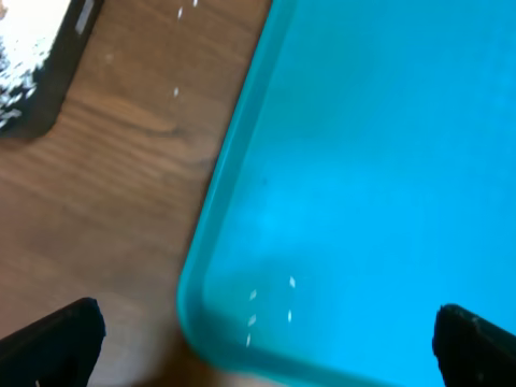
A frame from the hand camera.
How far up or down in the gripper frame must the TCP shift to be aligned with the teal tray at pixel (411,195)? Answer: down: 0.040 meters
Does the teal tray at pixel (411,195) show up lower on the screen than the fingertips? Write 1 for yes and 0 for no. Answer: 0
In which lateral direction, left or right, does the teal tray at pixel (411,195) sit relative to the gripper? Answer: right
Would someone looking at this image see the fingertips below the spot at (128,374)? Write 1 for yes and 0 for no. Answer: 0
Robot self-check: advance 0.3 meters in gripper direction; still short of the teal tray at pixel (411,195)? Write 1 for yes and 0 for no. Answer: 0
